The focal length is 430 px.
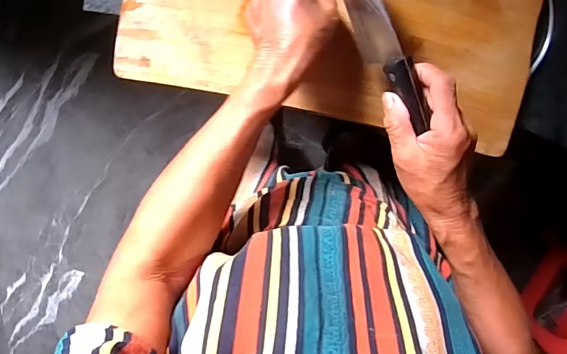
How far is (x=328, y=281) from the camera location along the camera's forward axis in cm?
29.1

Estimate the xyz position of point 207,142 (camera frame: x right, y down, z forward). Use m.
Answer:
(-0.057, -0.026, 0.320)

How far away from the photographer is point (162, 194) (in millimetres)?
312

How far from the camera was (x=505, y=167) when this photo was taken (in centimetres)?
130.6

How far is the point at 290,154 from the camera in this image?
128.2 centimetres

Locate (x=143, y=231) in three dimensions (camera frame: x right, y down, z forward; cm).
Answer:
(-10.3, 3.9, 30.4)

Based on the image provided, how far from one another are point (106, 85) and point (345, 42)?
99.9cm

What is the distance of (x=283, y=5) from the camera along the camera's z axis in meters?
0.33

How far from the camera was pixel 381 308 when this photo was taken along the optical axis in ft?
0.92

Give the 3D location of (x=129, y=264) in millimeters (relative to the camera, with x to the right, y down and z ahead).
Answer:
(-112, 62, 292)

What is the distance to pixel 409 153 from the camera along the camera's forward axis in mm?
328

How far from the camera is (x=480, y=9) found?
1.289 feet

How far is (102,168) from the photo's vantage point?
1.32m
